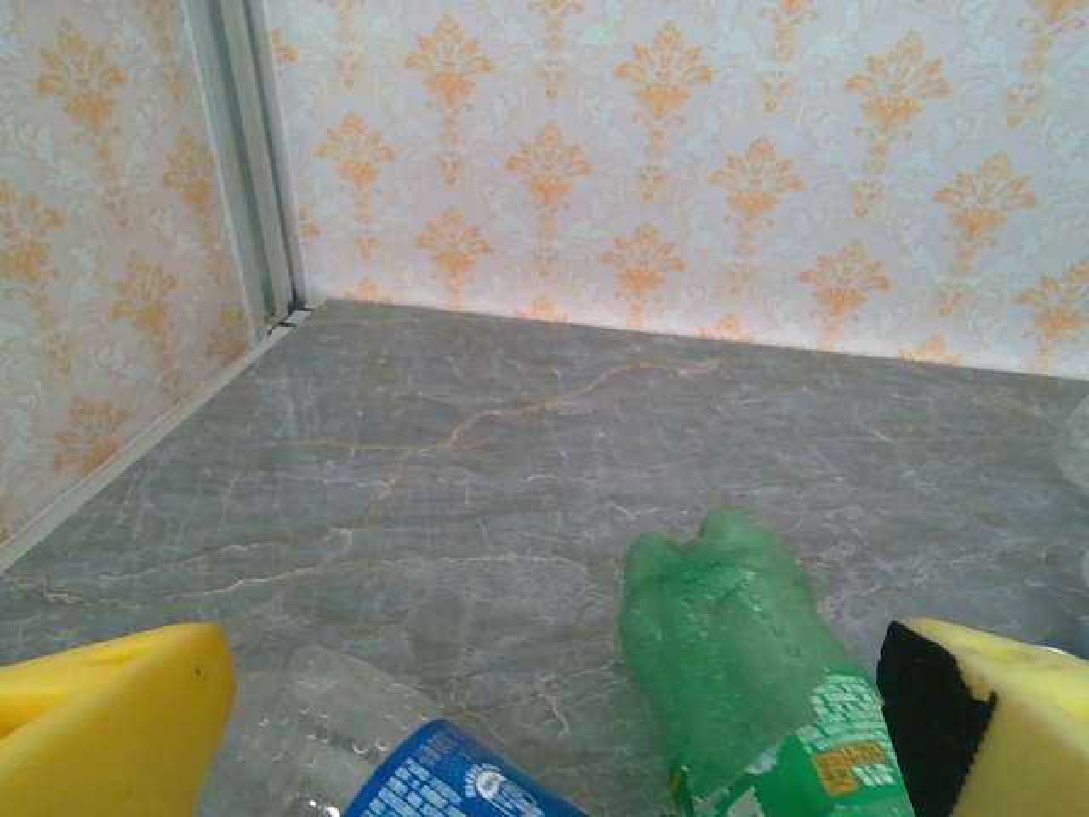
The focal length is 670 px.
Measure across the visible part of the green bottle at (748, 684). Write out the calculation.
Physical span ≈ 5.4 cm
Opposite edges: (656, 715), (849, 651)
Span in the image = √((849 − 656)² + (715 − 651)²) = 203 px
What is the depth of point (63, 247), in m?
0.36
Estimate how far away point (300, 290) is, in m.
0.54
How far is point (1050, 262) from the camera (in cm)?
43.7
